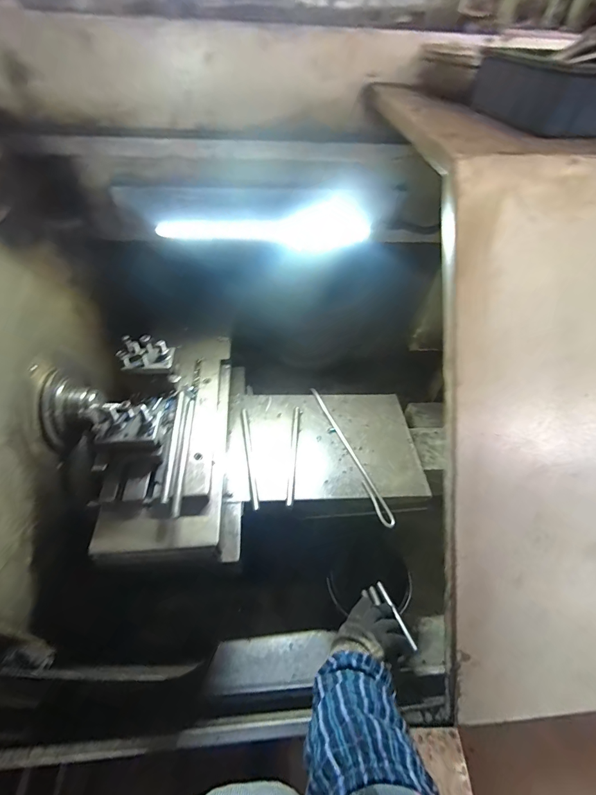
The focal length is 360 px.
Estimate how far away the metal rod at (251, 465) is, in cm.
77.3
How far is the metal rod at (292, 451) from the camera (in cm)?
78.5
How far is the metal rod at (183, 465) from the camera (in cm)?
67.1
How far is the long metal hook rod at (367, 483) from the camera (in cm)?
81.4
